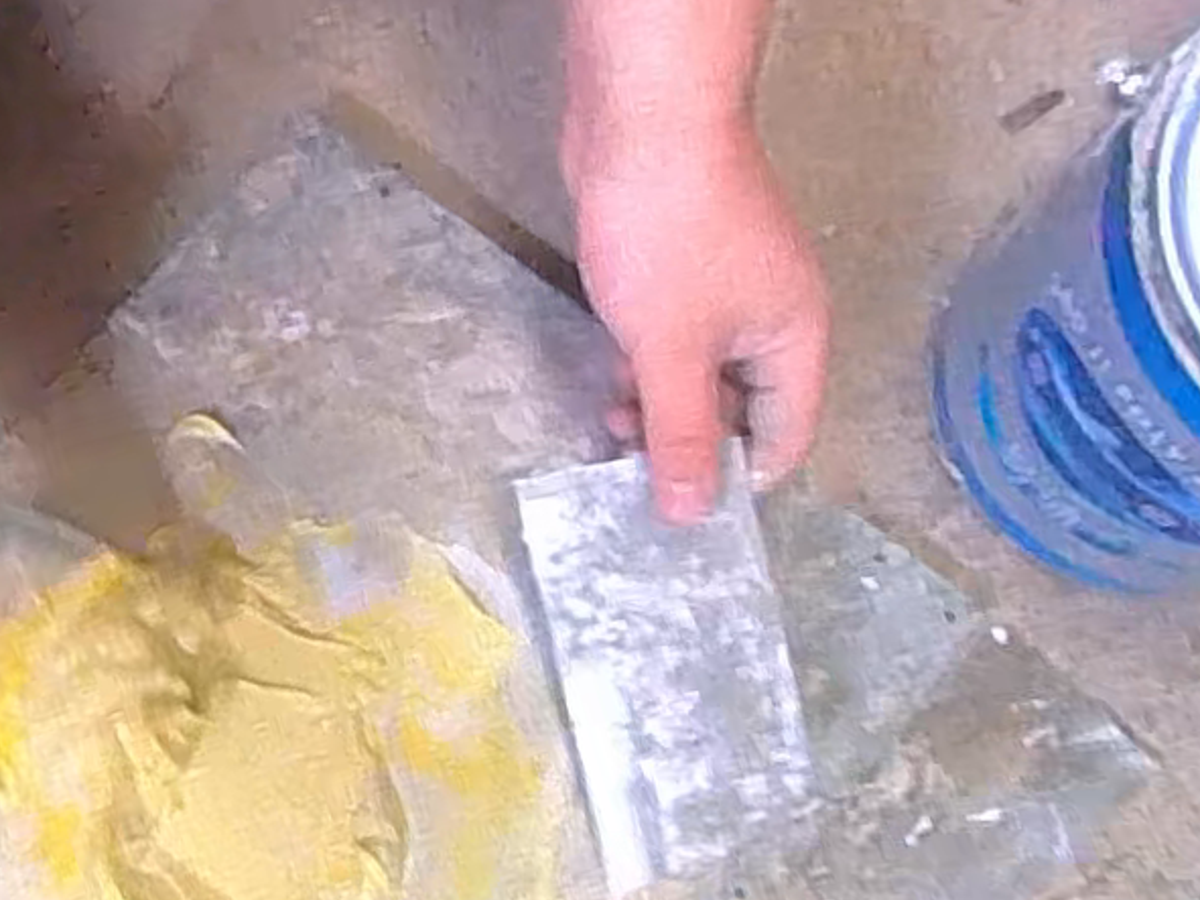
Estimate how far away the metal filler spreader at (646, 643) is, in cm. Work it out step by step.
Endpoints: (614, 457), (713, 871)
Real span ≈ 14.2 cm
Span in the image = √((713 - 614)² + (871 - 457)²) = 426 px
Focal length ≈ 1270 px
Depth = focal length × real span / span in the image = 1270 × 14.2 / 426 = 42.3 cm
